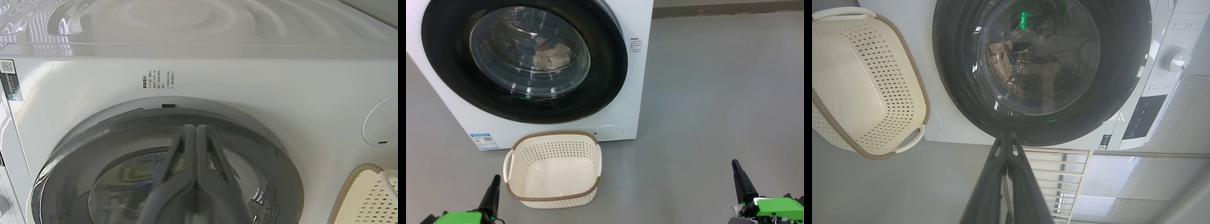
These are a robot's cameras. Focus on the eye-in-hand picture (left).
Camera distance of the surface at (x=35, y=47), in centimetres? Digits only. 42.6
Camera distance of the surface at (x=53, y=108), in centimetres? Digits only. 44.5
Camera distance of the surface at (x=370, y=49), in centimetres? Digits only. 47.7
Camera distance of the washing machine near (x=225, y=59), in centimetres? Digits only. 42.4
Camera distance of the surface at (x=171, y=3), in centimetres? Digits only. 64.5
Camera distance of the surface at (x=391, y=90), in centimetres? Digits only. 47.4
